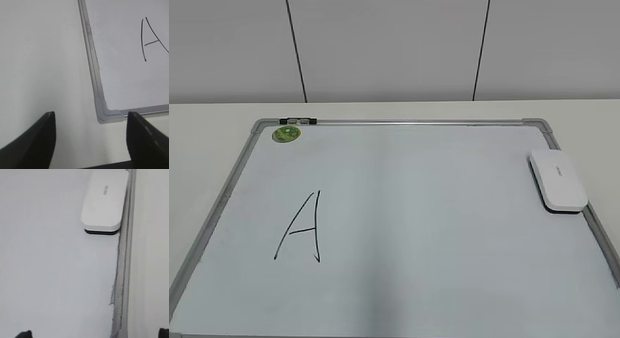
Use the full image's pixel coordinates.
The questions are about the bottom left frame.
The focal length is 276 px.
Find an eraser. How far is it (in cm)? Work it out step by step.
Position in the image: (105, 201)
Opposite edges: (85, 195), (124, 202)
Size in pixels = √((124 - 85)² + (202 - 195)²) = 40 px
Real size ≈ 6.4 cm
Depth = focal length × real size / size in pixels = 276 × 6.4 / 40 = 44.2 cm
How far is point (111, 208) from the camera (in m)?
0.422
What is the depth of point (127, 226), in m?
0.433
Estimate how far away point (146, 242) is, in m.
0.419
